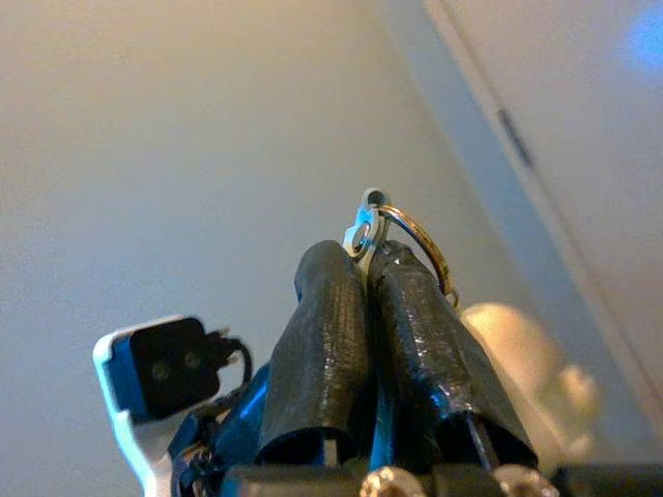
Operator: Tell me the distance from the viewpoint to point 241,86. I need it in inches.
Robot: 25.8 inches
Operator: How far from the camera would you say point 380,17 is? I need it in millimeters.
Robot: 844 millimeters
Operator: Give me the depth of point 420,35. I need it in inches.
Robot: 32.7 inches
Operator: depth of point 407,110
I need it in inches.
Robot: 31.7 inches
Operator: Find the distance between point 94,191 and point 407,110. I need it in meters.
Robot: 0.560 meters
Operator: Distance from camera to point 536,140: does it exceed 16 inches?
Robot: yes
